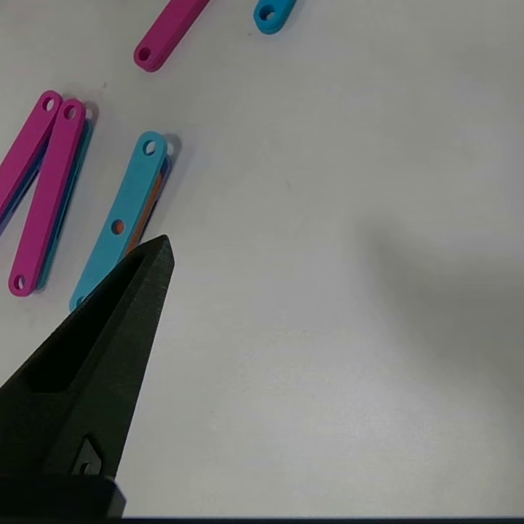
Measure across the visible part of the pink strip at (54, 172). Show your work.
Physical size ~ 12.9 cm
Edges: (19, 295), (76, 99)
Size in the image = sqrt((76 - 19)**2 + (295 - 99)**2) = 204 px
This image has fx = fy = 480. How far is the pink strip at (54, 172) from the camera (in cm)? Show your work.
Distance = focal length * physical size / size in the image = 480 * 12.9 / 204 = 30.4 cm
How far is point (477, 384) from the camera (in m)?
0.217
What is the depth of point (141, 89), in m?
0.299
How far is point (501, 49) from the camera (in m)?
0.235
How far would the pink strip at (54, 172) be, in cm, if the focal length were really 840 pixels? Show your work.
Distance = focal length * physical size / size in the image = 840 * 12.9 / 204 = 53.1 cm
